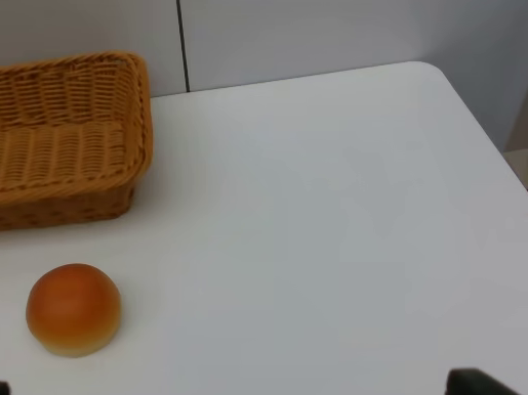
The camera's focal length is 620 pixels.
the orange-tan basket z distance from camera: 614 mm
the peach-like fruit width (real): 66 mm
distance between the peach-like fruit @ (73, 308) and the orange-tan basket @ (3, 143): 265 mm
